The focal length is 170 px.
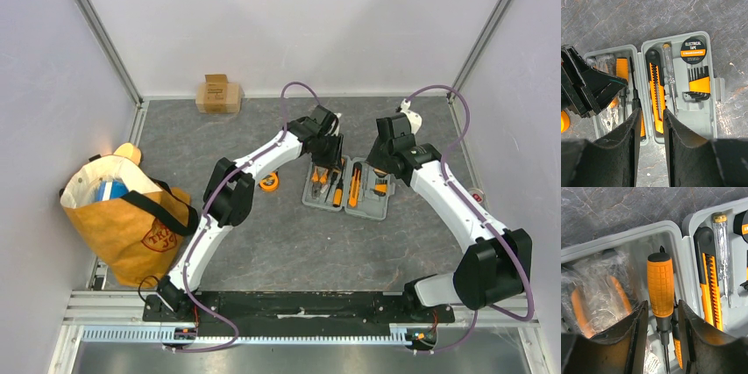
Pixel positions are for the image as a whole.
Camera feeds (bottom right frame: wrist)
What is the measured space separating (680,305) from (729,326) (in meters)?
0.158

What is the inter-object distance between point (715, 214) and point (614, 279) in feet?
0.396

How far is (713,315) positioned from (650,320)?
3.09 inches

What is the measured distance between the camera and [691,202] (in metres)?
0.166

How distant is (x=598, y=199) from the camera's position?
0.441 feet

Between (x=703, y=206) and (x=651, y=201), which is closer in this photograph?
(x=651, y=201)

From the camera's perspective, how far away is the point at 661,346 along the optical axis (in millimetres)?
179

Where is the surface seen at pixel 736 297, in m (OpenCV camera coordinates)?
(0.109, 0.023, 0.213)

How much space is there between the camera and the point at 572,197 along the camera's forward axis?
0.128 m

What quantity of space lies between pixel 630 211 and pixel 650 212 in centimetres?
1.8

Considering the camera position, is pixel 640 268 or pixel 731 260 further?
pixel 731 260

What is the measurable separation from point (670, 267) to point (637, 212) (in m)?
0.059

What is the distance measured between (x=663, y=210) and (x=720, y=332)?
12.3 cm

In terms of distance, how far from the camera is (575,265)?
119 millimetres

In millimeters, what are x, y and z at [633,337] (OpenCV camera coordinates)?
(-10, 28, 82)

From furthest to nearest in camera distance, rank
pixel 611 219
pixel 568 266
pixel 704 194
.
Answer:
pixel 704 194
pixel 611 219
pixel 568 266

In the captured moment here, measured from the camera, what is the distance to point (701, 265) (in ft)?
0.547

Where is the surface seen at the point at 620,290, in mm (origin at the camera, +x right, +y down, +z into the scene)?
(-27, 8, 135)

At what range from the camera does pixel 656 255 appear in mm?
132

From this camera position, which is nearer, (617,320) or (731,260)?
(617,320)

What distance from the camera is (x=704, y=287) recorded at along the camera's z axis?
17.7 cm

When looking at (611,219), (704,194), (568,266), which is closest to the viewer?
(568,266)

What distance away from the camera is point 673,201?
15.8 cm
